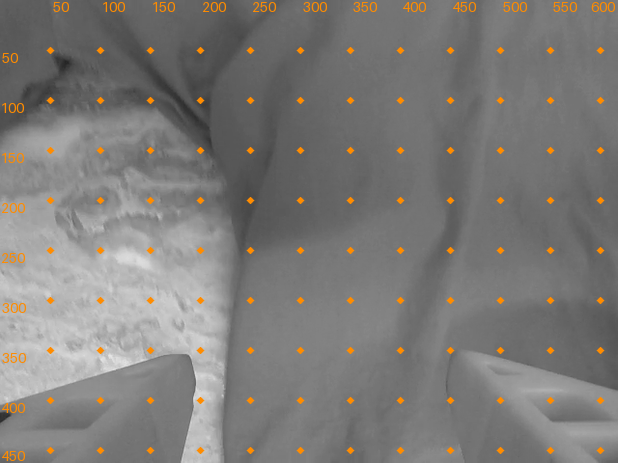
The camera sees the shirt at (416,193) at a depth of 19.8 centimetres.
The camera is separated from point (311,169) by 18.4 centimetres.
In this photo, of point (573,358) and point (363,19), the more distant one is point (573,358).
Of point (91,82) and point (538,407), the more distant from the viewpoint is point (91,82).
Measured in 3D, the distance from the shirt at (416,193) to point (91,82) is 16.2 centimetres.
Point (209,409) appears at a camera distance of 19.1 centimetres.
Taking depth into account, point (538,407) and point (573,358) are 19.9 centimetres apart.
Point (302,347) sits 19.4 centimetres from the camera.
